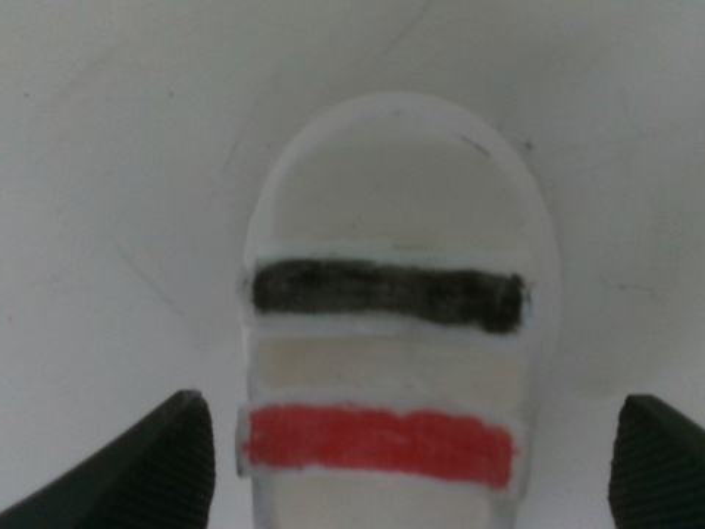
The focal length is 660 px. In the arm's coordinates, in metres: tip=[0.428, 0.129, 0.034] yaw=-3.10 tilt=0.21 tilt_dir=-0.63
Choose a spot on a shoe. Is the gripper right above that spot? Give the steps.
Shoe: pixel (384, 346)
Going straight down, the gripper lands at: (413, 440)
Error right in the picture ≈ -0.004 m
Error up in the picture ≈ 0.021 m
Picture right, in the arm's axes = (cos(yaw), sin(yaw)) = (cos(-3.10), sin(-3.10)) = (-0.999, -0.042)
Picture up, in the arm's axes = (-sin(yaw), cos(yaw)) = (0.042, -0.999)
Move = error right * picture right + error up * picture up = -0.004 * (-0.999, -0.042) + 0.021 * (0.042, -0.999) = (0.005, -0.021) m
Target = tip + move = (0.428, 0.129) + (0.005, -0.021) = (0.433, 0.108) m
Length of the move = sqrt(0.005^2 + (-0.021)^2) = 0.022 m
Lined up (within 0.02 m)? 0.022 >= 0.02, so no
